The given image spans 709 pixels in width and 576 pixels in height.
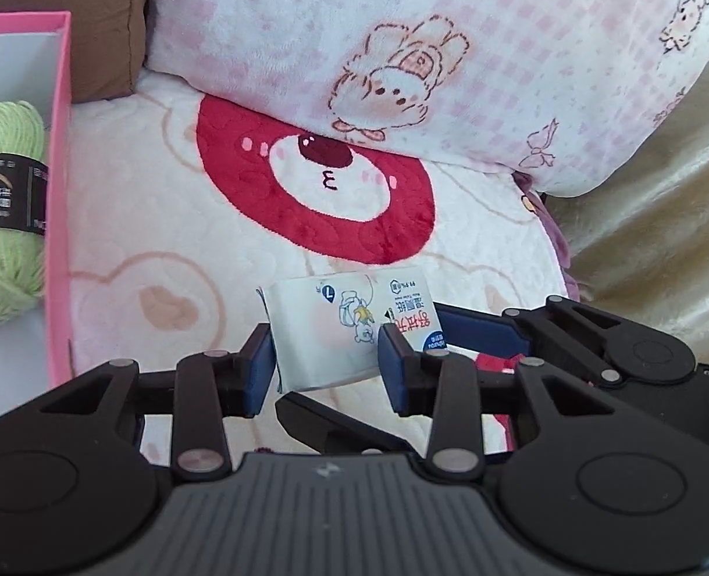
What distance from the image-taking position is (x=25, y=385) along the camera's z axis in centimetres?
18.8

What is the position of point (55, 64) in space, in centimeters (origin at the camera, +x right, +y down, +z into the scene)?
(-17.3, -12.4, 18.2)

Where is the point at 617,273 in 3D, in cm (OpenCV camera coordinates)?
(50.5, -1.2, 72.2)

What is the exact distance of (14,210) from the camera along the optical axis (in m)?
0.156

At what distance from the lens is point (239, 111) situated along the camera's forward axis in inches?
12.77

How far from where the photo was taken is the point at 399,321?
0.576ft

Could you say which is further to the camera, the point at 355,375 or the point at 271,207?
the point at 271,207

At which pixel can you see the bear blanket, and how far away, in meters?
[182, 236], 0.271 meters

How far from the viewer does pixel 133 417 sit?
80 millimetres

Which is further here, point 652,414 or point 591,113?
point 591,113

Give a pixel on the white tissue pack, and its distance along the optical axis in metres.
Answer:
[351,329], 0.162 metres

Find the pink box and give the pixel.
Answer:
[60,201]

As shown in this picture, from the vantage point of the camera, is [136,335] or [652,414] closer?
[652,414]

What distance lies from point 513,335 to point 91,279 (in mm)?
236

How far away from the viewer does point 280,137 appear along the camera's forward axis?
0.337m

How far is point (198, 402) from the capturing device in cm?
8.0

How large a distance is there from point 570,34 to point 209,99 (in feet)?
1.083

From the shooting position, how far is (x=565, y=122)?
417 millimetres

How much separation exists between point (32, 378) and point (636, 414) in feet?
0.869

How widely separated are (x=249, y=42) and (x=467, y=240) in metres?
0.266
